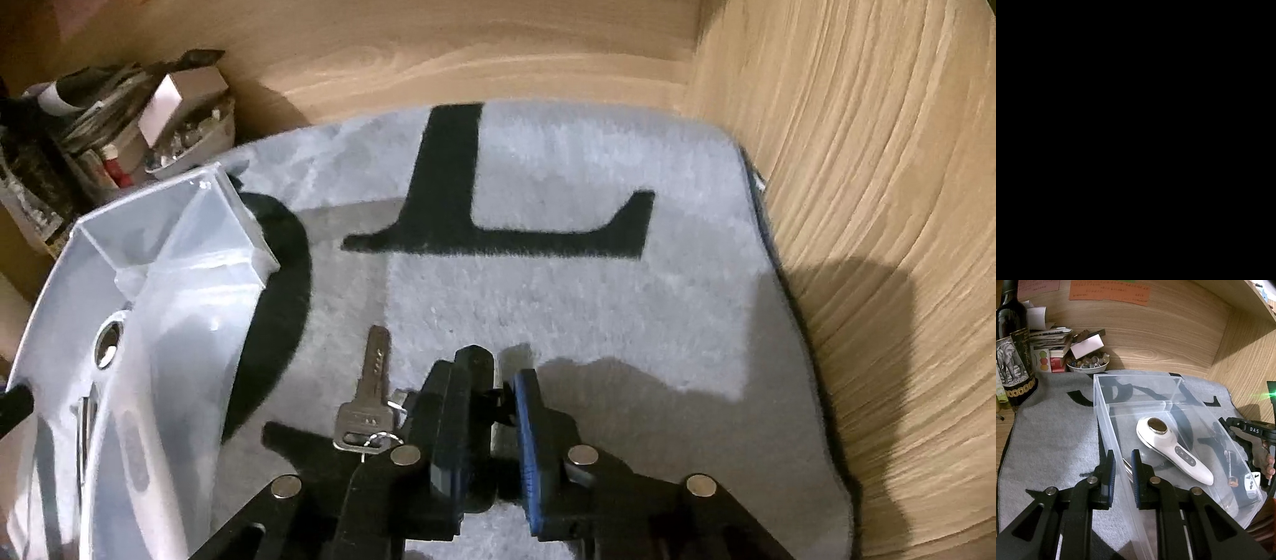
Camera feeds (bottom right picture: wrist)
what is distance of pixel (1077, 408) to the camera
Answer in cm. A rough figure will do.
23 centimetres.

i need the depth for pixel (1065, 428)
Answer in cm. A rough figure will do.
20 centimetres.

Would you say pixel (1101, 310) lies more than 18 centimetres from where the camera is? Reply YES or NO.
YES.

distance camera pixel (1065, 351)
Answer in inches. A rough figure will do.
9 inches.

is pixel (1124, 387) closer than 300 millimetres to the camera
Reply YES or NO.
YES.

